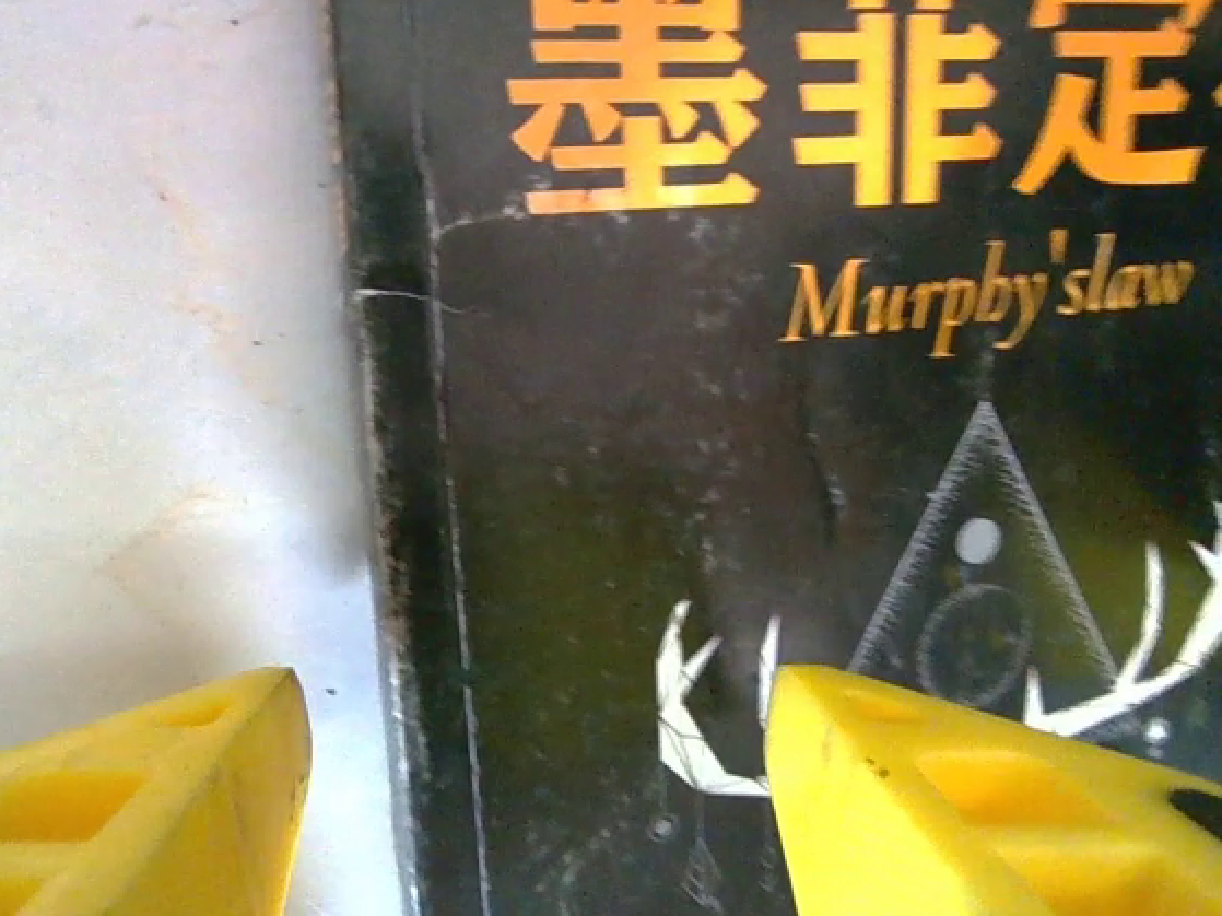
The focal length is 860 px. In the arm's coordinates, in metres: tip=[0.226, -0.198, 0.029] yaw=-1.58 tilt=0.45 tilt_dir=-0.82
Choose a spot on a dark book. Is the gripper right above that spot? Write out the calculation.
Dark book: at (781, 195)
Spot straight below the gripper: (536, 708)
Gap right in the picture ~ 0.027 m
Gap up in the picture ~ 0.054 m
Picture right, in the arm's axes = (cos(yaw), sin(yaw)) = (cos(-1.58), sin(-1.58)) = (-0.009, -1.000)
Picture up, in the arm's axes = (-sin(yaw), cos(yaw)) = (1.000, -0.009)
Move = gap right * picture right + gap up * picture up = 0.027 * (-0.009, -1.000) + 0.054 * (1.000, -0.009) = (0.054, -0.027) m
New position = tip + move = (0.226, -0.198) + (0.054, -0.027) = (0.280, -0.225) m
Distance to move = sqrt(0.054**2 + (-0.027)**2) = 0.060 m
Lined up (within 0.02 m)? 0.060 >= 0.02, so no
